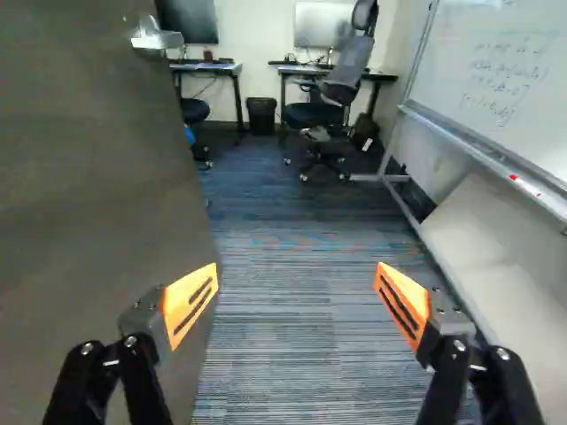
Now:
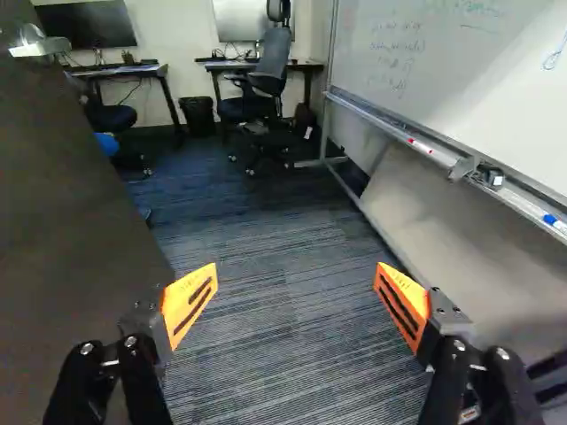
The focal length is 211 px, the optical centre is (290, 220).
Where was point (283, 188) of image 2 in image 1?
[336, 199]
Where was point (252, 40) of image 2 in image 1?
[326, 46]
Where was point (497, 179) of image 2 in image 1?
out of view
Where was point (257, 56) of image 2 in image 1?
[328, 62]
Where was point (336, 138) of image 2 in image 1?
[399, 155]
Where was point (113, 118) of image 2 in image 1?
[187, 110]
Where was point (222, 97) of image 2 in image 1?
[288, 101]
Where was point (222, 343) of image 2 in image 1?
[259, 353]
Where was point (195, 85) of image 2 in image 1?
[263, 86]
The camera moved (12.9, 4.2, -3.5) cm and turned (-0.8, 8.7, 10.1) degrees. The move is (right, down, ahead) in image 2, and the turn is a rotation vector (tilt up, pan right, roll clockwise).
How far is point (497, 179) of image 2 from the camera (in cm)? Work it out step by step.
Same point in image 1: out of view, so can't triangulate
Depth: about 62.2 cm
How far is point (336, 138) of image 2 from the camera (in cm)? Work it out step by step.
Same point in image 1: (399, 155)
Lens distortion: small
Without the rotation = (399, 155) rotated by (0.8, -8.7, -10.1) degrees = (349, 141)
Disparity in x = 349 - 336 = 13 px
Pixels from centre = 349 - 290 = 59 px
Depth = (focal length * move right - pixels from centre * move ahead) / disparity = (211 * 12.9 - 59 * (-3.5)) / 13 = (2721.9 - (-206.5)) / 13 = 2928.4 / 13 = 225.3 cm
